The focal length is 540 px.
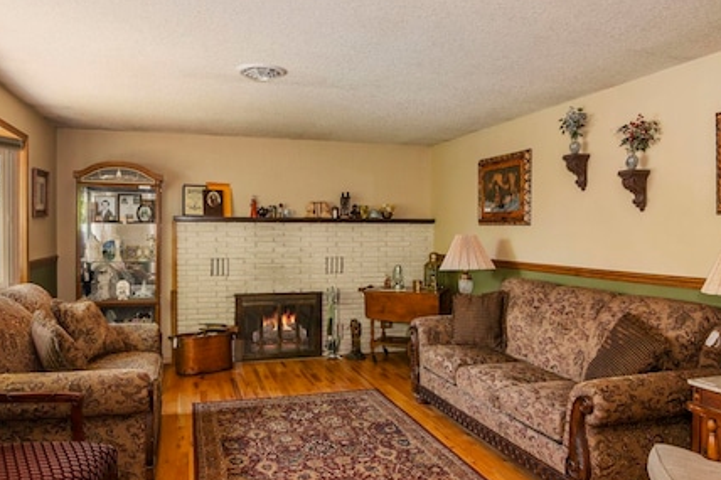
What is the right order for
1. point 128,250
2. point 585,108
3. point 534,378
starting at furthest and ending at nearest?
point 128,250 → point 585,108 → point 534,378

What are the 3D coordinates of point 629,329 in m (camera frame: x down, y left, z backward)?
(0.51, -1.51, -3.10)

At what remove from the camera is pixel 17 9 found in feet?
8.08

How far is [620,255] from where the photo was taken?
3.78 meters

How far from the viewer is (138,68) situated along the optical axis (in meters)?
3.36

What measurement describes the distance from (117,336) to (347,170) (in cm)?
327

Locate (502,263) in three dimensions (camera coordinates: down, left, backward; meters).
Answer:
(0.22, -1.31, -5.06)

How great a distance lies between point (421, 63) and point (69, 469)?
2758 millimetres

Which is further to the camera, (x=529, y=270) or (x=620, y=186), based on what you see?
(x=529, y=270)

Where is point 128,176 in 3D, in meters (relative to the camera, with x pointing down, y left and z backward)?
(-0.63, 2.30, -5.30)

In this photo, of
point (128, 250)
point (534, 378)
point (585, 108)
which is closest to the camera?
point (534, 378)

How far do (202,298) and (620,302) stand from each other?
395cm

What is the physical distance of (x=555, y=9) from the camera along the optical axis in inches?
99.2

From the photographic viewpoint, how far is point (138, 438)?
2.71 meters

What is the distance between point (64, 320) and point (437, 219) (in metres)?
4.13

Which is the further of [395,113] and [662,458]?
[395,113]

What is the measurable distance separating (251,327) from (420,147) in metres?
2.87

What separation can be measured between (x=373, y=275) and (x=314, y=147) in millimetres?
1602

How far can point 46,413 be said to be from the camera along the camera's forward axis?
8.15ft

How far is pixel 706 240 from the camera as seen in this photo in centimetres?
320

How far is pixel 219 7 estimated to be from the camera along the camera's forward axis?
2459mm

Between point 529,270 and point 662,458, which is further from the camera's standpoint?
point 529,270

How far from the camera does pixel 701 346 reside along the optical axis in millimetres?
2967
